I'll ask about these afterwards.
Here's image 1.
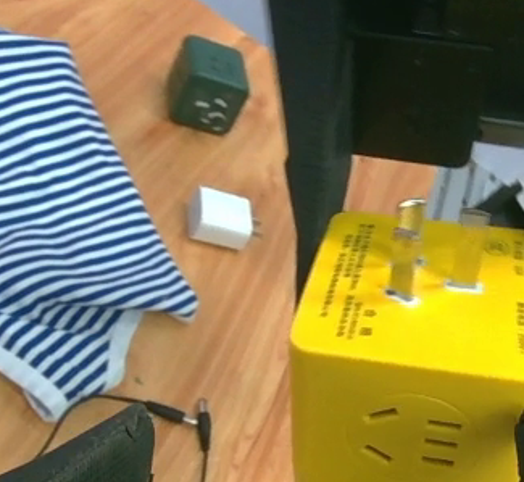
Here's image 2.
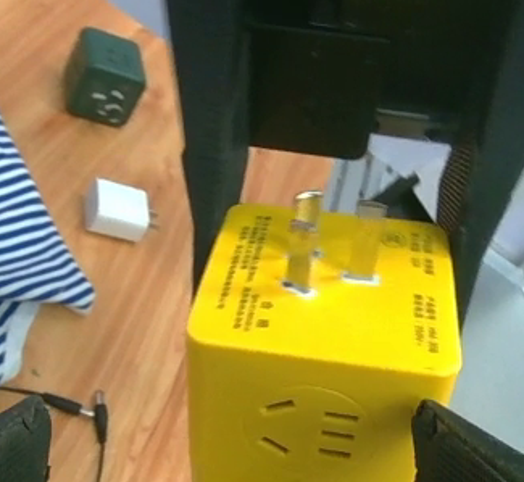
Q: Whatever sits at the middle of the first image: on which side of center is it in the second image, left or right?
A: left
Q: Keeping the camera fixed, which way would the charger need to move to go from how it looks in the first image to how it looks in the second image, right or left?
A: left
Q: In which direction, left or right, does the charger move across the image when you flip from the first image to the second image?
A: left
